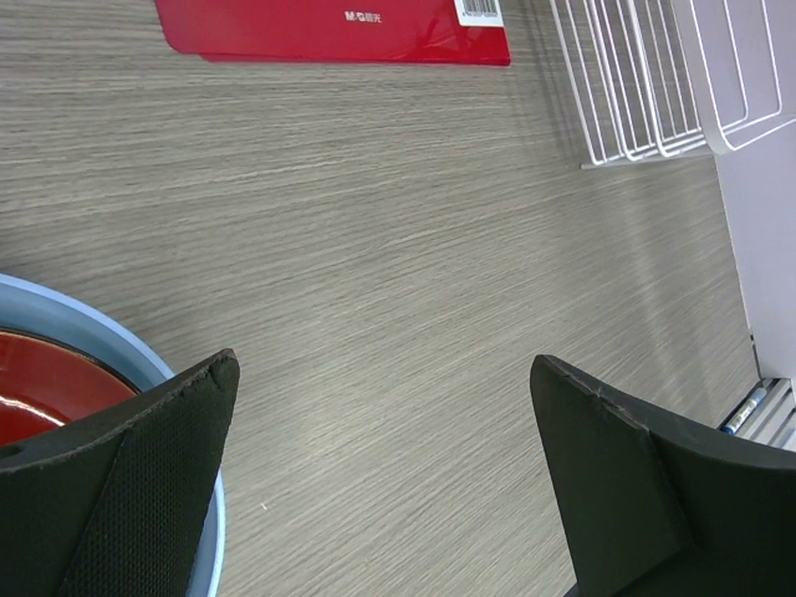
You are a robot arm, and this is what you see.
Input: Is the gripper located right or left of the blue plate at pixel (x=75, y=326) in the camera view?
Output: Right
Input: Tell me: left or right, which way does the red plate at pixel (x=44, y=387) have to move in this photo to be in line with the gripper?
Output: Right
